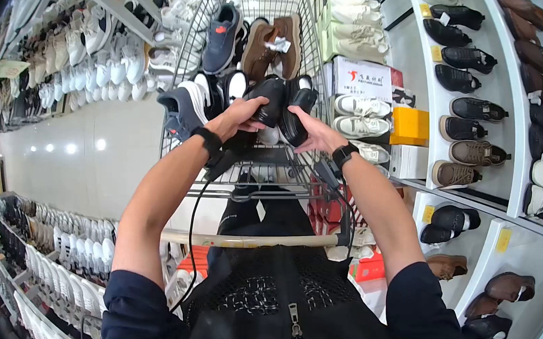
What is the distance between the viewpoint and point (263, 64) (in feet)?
2.320

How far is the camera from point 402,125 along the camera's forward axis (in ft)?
2.907

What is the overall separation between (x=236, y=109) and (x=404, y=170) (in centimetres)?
90.5

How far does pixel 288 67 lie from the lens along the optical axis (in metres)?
0.741

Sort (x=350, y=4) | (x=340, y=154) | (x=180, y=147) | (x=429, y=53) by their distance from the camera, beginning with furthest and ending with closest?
1. (x=350, y=4)
2. (x=429, y=53)
3. (x=340, y=154)
4. (x=180, y=147)

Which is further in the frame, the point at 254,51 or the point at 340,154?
the point at 254,51

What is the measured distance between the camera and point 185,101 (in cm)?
48.0

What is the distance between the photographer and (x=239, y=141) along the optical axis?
2.088 feet

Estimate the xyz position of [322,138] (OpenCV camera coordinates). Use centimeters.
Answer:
(11.1, -6.8, 44.9)

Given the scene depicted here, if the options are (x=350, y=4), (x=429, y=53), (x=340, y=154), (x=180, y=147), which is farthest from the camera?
(x=350, y=4)

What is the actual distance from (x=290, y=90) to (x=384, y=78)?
0.736 m

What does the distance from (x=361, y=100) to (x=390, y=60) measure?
91.9 cm

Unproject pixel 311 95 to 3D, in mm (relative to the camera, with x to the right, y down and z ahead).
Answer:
(107, -200, 531)

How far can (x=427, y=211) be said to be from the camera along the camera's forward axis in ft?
2.310

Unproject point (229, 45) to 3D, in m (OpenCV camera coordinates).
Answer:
(-0.145, -0.410, 0.599)

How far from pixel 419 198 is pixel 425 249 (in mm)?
275

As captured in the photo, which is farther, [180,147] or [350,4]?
[350,4]

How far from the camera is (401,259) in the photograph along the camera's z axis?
0.800 ft

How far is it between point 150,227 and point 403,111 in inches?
43.25

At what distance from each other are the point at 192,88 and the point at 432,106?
86.0 cm

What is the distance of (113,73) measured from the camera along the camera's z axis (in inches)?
31.94

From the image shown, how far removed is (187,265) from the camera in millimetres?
1135

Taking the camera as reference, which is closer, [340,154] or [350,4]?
[340,154]
